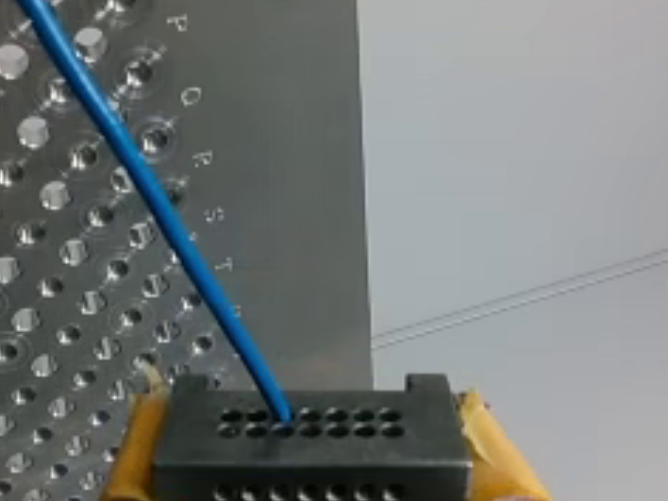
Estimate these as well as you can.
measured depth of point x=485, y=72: 1095mm
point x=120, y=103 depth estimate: 230mm
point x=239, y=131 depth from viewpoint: 247mm
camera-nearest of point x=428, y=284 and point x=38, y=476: point x=38, y=476
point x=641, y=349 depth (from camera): 1224mm
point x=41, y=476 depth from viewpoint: 297mm
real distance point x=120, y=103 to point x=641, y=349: 1124mm
